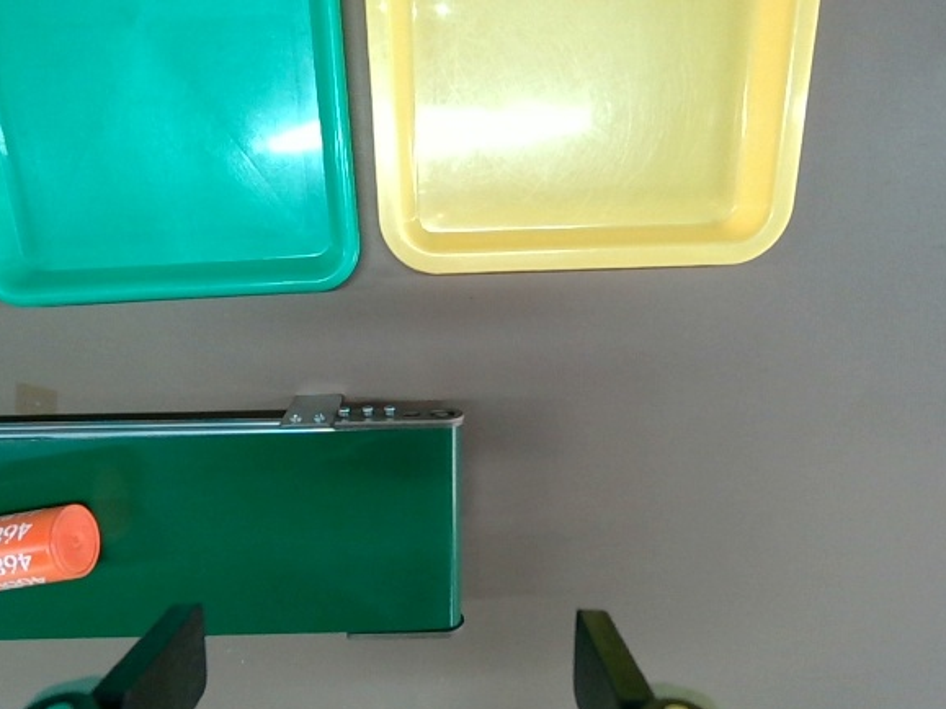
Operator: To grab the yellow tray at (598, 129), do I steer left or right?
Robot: right
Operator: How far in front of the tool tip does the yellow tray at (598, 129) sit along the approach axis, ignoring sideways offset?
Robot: roughly 0.274 m
